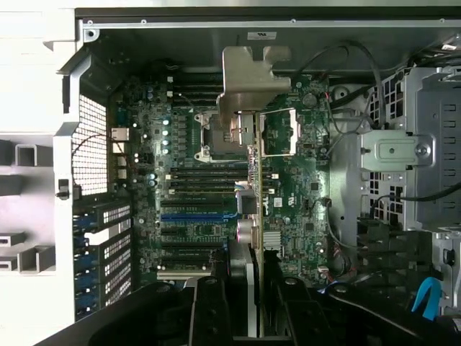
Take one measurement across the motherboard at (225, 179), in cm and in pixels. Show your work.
True size ≈ 29.6 cm
Opposite edges: (122, 180), (328, 179)
Size in pixels = √((328 − 122)² + (180 − 179)²) = 206 px
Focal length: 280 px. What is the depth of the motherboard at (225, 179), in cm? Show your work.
Depth = focal length × true size / size in pixels = 280 × 29.6 / 206 = 40.2 cm
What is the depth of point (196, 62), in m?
0.378
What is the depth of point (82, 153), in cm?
30.7
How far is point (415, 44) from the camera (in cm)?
31.4
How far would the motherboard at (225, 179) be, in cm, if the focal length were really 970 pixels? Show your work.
Depth = focal length × true size / size in pixels = 970 × 29.6 / 206 = 139.4 cm
